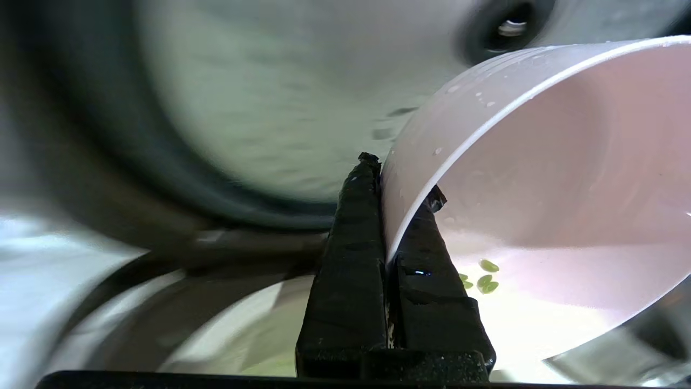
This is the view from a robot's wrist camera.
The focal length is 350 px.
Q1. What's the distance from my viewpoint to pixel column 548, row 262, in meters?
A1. 0.165 meters

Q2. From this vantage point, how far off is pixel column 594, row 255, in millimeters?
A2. 158 millimeters

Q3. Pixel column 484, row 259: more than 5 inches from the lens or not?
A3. Yes

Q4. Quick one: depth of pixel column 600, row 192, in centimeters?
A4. 15.2 centimeters

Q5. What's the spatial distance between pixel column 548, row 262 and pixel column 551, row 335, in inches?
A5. 1.3 inches

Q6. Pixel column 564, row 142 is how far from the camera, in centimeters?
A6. 14.8 centimeters

